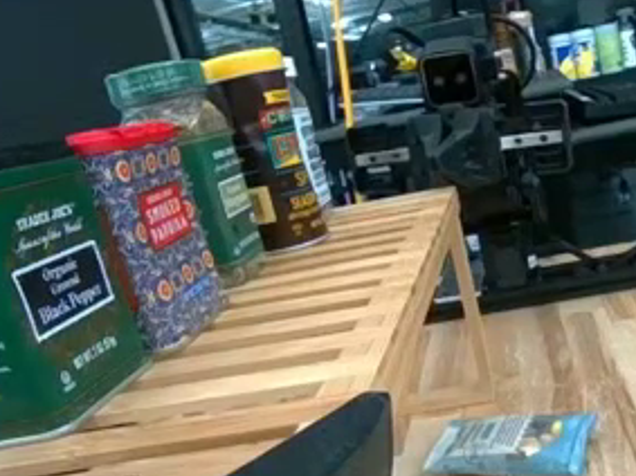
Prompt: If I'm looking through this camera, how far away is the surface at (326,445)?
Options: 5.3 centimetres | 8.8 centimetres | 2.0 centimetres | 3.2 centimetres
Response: 8.8 centimetres

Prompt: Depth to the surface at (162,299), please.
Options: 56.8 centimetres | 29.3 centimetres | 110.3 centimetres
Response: 29.3 centimetres

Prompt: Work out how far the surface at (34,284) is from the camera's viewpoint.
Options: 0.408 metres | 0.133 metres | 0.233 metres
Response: 0.233 metres

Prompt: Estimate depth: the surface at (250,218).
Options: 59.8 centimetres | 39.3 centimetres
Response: 39.3 centimetres

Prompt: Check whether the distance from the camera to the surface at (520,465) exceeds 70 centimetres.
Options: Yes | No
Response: No

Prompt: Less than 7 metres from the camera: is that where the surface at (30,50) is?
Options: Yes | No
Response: Yes

